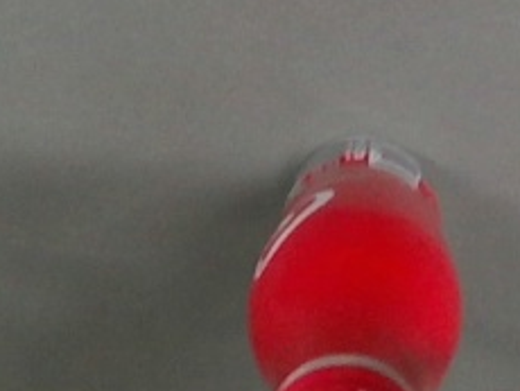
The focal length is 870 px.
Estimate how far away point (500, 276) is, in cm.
31.4
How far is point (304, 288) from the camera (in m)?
0.183
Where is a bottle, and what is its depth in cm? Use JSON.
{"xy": [351, 362], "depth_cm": 14.3}
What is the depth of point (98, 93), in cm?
30.5
